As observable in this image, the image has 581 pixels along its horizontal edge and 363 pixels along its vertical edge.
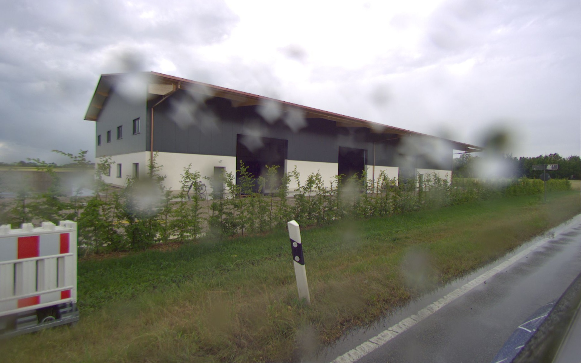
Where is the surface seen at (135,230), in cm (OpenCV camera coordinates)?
(-321, 107, 637)

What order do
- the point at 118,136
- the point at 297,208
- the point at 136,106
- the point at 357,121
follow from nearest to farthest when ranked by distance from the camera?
the point at 297,208 → the point at 136,106 → the point at 118,136 → the point at 357,121

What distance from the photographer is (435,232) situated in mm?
8990

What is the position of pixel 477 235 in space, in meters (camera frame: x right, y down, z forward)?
(4.62, 1.35, 7.29)

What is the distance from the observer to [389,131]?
37.6 metres

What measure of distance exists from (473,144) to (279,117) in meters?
37.8

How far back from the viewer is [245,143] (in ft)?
173

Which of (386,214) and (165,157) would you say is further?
(165,157)

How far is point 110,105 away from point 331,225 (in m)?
30.0

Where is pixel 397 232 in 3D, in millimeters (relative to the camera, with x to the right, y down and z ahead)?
(3625, 1709, 9786)

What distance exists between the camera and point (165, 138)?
22478 millimetres

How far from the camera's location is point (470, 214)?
14622 millimetres

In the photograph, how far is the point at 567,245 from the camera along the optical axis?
671 centimetres

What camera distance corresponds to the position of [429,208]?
48.1 ft

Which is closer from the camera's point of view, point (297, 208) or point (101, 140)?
point (297, 208)

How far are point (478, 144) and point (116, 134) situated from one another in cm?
5396

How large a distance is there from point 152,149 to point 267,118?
10.9 meters

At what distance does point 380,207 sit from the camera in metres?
12.2

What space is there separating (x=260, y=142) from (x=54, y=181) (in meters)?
49.7

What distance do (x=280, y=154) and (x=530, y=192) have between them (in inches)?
1511

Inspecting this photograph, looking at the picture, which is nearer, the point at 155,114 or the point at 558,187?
the point at 155,114

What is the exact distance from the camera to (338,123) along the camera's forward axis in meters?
34.9

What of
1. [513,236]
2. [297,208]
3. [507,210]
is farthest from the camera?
[507,210]
